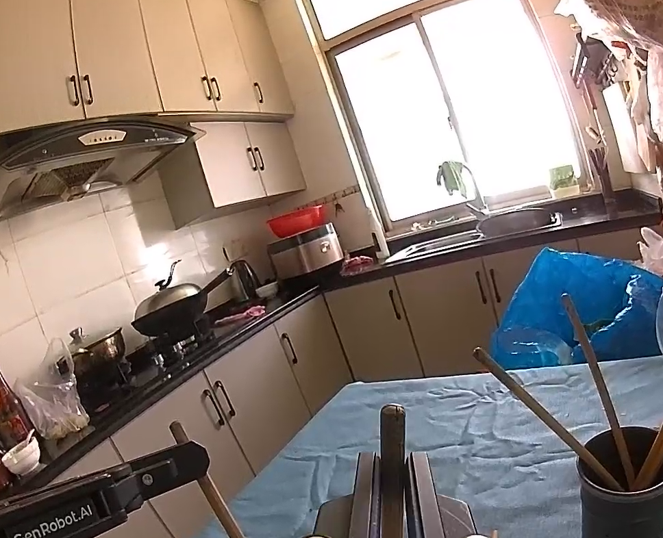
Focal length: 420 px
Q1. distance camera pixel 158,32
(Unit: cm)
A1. 156.6 cm

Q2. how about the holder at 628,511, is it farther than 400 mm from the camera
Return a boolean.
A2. false

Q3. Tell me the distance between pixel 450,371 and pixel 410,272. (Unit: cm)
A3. 45.0 cm

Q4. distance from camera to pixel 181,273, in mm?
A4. 1944 mm

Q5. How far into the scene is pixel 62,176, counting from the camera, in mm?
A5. 1255 mm

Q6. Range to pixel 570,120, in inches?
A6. 66.5 in

